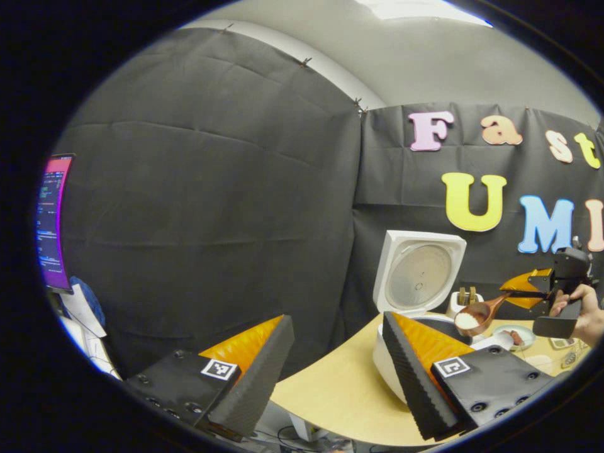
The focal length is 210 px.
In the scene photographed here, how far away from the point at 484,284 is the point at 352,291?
2.477 feet

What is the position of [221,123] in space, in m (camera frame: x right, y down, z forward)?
(-0.300, -0.401, 0.577)

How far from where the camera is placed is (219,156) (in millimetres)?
601

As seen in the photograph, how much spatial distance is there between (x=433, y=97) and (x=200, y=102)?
315.8cm

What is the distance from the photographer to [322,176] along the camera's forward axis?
981 millimetres

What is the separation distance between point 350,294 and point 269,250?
2.105 feet

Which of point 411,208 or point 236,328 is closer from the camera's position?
point 236,328

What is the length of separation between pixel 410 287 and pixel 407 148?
948 millimetres

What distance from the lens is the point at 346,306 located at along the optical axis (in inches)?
44.41

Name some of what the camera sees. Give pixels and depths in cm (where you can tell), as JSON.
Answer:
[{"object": "table", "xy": [334, 396]}, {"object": "rice cooker", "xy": [418, 315], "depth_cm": 45.8}]

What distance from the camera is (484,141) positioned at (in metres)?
0.63

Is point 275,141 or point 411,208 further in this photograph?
point 411,208

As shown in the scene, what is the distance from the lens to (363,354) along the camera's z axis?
0.46 metres

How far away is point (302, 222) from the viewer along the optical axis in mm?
901

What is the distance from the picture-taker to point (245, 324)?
2.262 feet

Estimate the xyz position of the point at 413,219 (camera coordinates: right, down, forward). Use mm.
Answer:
(565, -44, 913)

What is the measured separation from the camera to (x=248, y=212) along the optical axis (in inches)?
27.86

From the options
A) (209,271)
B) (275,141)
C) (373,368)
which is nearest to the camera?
(373,368)
